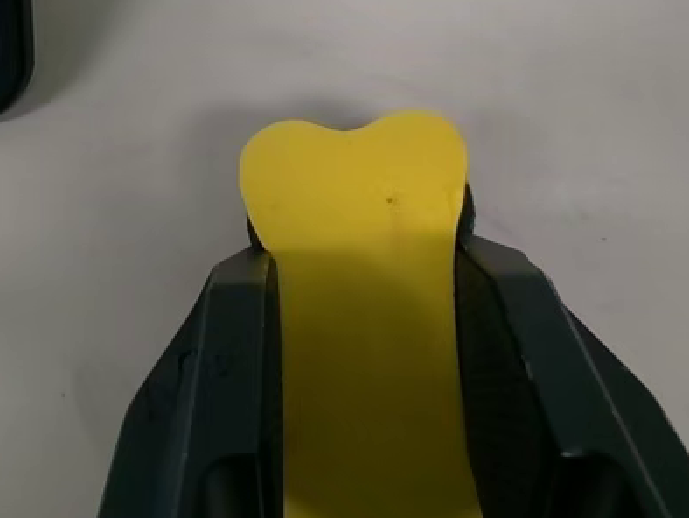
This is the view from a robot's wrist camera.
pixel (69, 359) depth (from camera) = 112 mm
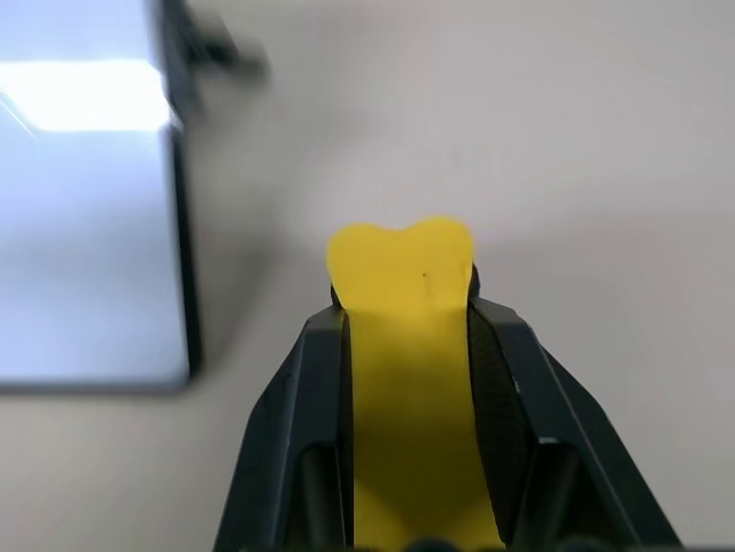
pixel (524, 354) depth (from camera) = 69 mm
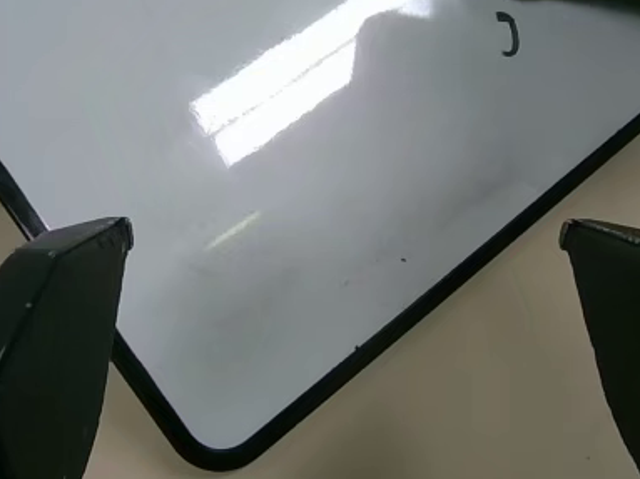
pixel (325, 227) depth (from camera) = 169 mm
